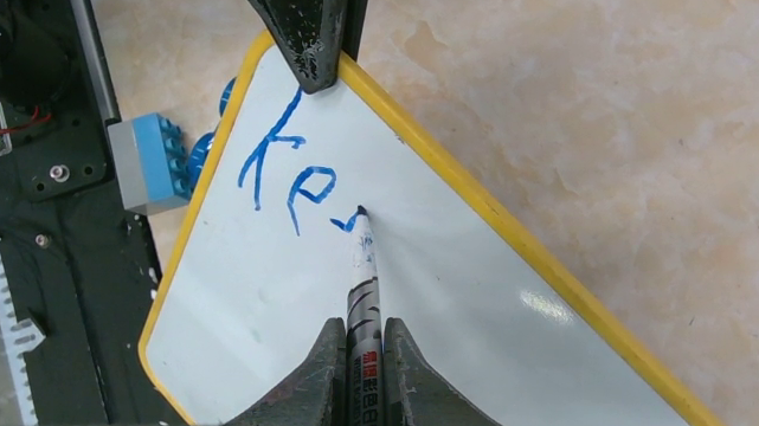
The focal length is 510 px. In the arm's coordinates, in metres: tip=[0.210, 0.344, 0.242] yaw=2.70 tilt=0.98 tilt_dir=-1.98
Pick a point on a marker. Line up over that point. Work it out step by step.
Marker: pixel (361, 357)
Going straight down, the gripper lands at: (391, 322)
Error right in the image ≈ 0.000 m
Error up in the image ≈ -0.005 m
Image right, in the arm's axes = (cos(yaw), sin(yaw)) = (cos(2.70), sin(2.70)) = (-0.904, 0.427)
Image up, in the arm's axes = (-sin(yaw), cos(yaw)) = (-0.427, -0.904)
Move = error right × image right + error up × image up = 0.000 × (-0.904, 0.427) + (-0.005) × (-0.427, -0.904) = (0.002, 0.005) m
Target = tip + move = (0.210, 0.344) + (0.002, 0.005) = (0.212, 0.349) m
Distance to move = √(0.002² + 0.005²) = 0.005 m
Lined up before moving (within 0.02 m)? 0.005 < 0.02, so yes
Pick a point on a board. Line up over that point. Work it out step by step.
Board: pixel (316, 154)
Going straight down, the gripper lands at: (391, 322)
Error right in the image ≈ -0.023 m
Error up in the image ≈ 0.063 m
Image right, in the arm's axes = (cos(yaw), sin(yaw)) = (cos(2.70), sin(2.70)) = (-0.904, 0.427)
Image up, in the arm's axes = (-sin(yaw), cos(yaw)) = (-0.427, -0.904)
Move = error right × image right + error up × image up = -0.023 × (-0.904, 0.427) + 0.063 × (-0.427, -0.904) = (-0.006, -0.067) m
Target = tip + move = (0.210, 0.344) + (-0.006, -0.067) = (0.204, 0.277) m
Distance to move = √((-0.006)² + (-0.067)²) = 0.067 m
Lined up before moving (within 0.02 m)? 0.067 ≥ 0.02, so no
